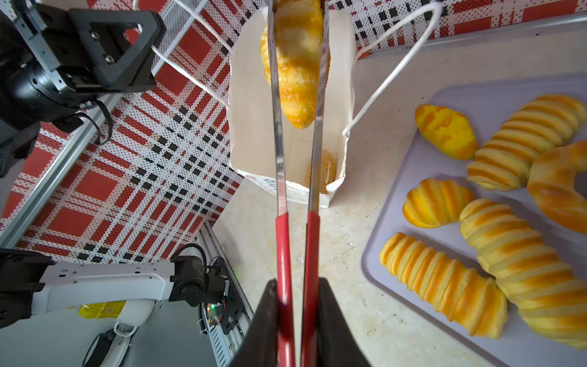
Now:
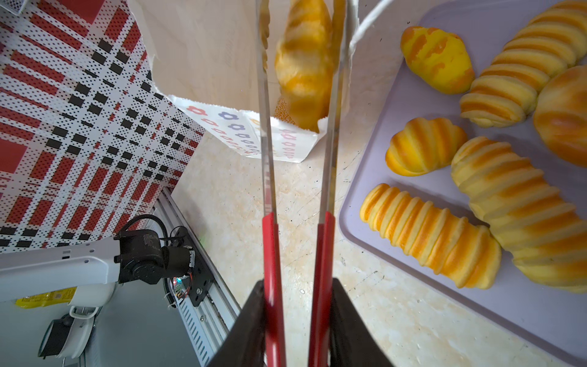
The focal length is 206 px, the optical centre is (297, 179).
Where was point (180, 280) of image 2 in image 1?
[213, 307]
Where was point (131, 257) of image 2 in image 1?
[182, 278]
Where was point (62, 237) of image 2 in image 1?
[124, 257]
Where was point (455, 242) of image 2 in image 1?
[463, 290]
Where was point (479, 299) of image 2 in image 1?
[492, 350]
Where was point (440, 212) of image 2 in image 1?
[450, 262]
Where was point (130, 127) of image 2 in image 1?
[189, 169]
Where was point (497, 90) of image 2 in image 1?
[495, 160]
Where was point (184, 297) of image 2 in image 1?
[215, 324]
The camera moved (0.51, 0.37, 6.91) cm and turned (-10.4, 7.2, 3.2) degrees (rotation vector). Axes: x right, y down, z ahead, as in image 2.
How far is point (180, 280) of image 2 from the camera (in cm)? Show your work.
Match in image 1: (213, 307)
Lens distortion: small, but non-square pixels can throw off triangulation
Estimated depth ≈ 48.4 cm
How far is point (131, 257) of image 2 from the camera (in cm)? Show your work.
Match in image 1: (182, 278)
Lens distortion: small, but non-square pixels can throw off triangulation
Estimated depth ≈ 36.2 cm
